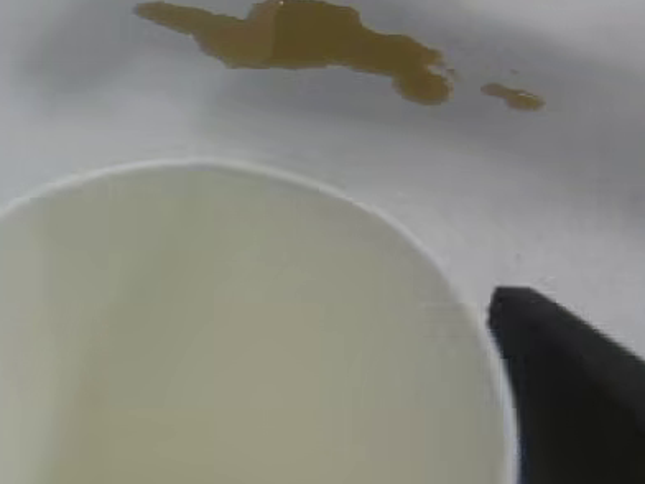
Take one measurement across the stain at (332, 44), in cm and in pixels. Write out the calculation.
Actual span ≈ 11.4 cm
Endpoints: (137, 7), (443, 66)
Span in pixels = √((443 − 137)² + (66 − 7)²) = 312 px
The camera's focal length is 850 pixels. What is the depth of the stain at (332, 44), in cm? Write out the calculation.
Depth = focal length × actual span / span in pixels = 850 × 11.4 / 312 = 31.1 cm
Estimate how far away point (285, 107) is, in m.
0.278
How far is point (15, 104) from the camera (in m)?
0.272
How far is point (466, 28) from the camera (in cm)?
31.8
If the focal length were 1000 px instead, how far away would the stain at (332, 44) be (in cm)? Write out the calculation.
Depth = focal length × actual span / span in pixels = 1000 × 11.4 / 312 = 36.5 cm
